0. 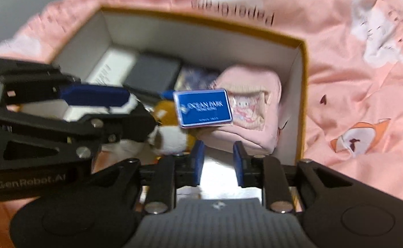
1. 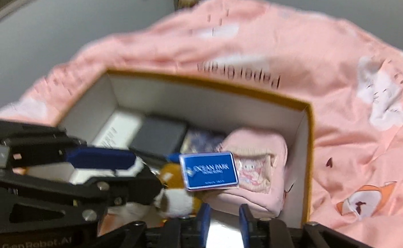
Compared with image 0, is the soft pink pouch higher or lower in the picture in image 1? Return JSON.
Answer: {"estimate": "lower"}
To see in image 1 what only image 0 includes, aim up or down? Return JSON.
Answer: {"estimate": "down"}
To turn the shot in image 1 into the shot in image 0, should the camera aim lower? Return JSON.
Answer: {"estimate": "yes"}
